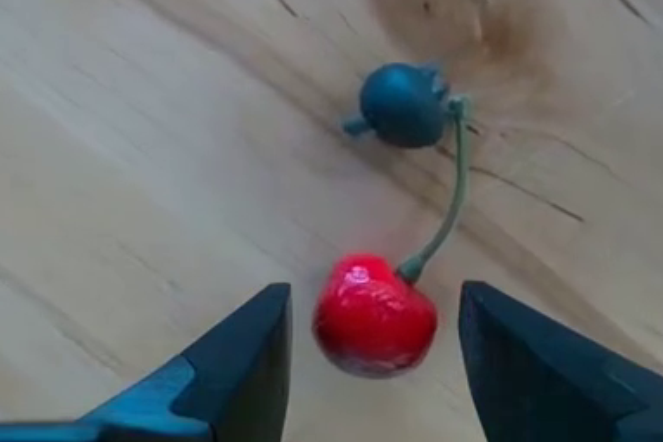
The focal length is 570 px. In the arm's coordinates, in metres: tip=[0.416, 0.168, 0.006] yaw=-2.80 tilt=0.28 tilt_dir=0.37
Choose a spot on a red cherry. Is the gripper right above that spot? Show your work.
Red cherry: at (374, 328)
Where the gripper would land: (387, 306)
Gap right in the image ≈ -0.001 m
Gap up in the image ≈ 0.001 m
Image right, in the arm's axes = (cos(yaw), sin(yaw)) = (cos(-2.80), sin(-2.80)) = (-0.942, -0.335)
Image up, in the arm's axes = (-sin(yaw), cos(yaw)) = (0.335, -0.942)
Move = gap right * image right + gap up * image up = -0.001 * (-0.942, -0.335) + 0.001 * (0.335, -0.942) = (0.001, -0.001) m
New position = tip + move = (0.416, 0.168) + (0.001, -0.001) = (0.417, 0.167) m
Length of the move = sqrt(0.001^2 + (-0.001)^2) = 0.001 m
Lined up (within 0.02 m)? 0.001 < 0.02, so yes
